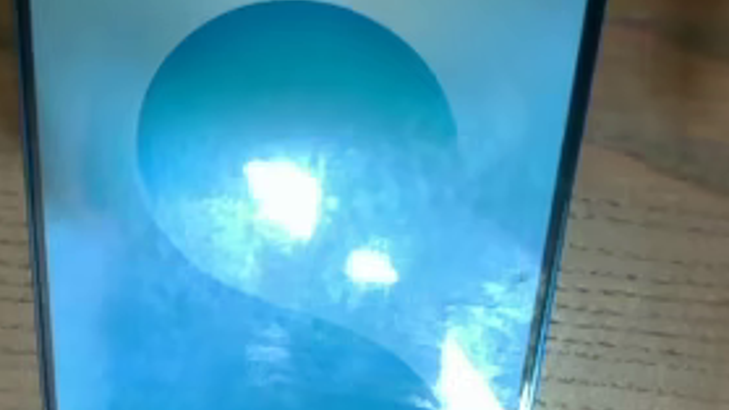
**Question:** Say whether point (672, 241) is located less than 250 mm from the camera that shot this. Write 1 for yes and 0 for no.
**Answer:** 1

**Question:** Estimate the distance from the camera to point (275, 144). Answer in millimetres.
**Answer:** 114 mm.

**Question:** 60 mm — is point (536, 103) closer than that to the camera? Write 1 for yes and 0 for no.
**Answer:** 0

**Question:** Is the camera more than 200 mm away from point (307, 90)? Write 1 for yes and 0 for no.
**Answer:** 0

